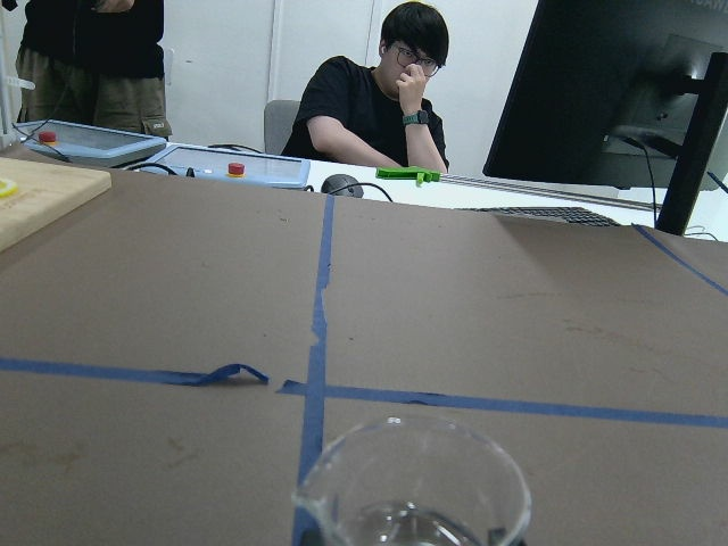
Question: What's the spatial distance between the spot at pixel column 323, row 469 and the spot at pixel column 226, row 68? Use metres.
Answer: 2.418

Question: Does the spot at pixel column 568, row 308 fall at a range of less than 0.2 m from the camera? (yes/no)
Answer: no

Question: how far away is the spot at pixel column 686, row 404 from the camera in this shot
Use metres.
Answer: 0.325

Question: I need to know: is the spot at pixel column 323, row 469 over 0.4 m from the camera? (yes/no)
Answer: no

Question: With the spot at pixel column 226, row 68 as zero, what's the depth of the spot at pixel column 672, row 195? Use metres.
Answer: -1.605

